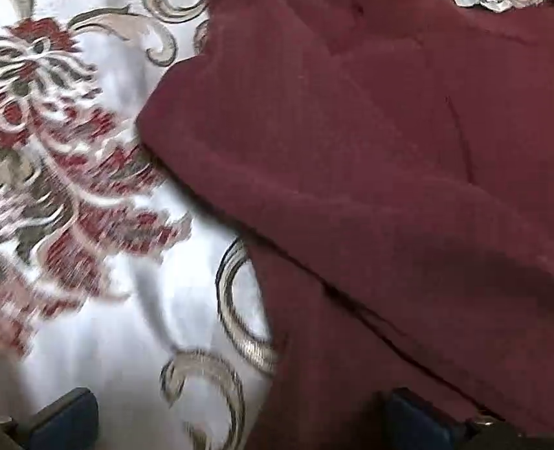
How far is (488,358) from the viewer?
5.96 inches

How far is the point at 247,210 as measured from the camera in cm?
19.1

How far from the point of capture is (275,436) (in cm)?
13.8

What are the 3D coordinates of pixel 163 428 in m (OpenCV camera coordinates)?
(-0.037, 0.067, 0.147)

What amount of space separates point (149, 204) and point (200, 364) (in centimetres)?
7.9

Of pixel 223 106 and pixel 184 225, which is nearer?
pixel 184 225

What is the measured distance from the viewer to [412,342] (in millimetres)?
159

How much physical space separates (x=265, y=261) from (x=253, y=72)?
0.346 ft

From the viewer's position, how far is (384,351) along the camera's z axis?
0.522ft

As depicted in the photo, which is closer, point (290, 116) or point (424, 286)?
point (424, 286)

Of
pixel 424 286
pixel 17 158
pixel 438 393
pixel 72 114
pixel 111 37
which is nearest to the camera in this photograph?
pixel 438 393

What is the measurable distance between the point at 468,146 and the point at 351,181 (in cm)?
7.3

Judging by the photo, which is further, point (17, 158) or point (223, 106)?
point (223, 106)

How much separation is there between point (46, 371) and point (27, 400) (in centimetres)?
1.3

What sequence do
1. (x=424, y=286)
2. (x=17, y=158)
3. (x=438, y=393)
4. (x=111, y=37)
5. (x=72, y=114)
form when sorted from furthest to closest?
1. (x=111, y=37)
2. (x=72, y=114)
3. (x=17, y=158)
4. (x=424, y=286)
5. (x=438, y=393)

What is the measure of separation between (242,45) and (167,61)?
0.059m

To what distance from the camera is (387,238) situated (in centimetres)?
17.8

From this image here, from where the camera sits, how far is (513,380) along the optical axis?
0.146 m

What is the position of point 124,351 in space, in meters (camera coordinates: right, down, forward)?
(-0.054, 0.045, 0.162)

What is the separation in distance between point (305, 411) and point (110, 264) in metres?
0.096

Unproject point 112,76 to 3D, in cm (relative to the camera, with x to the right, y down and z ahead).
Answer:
(-8.7, -8.3, 24.4)

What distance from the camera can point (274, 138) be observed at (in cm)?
22.5

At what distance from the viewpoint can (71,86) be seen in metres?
0.223
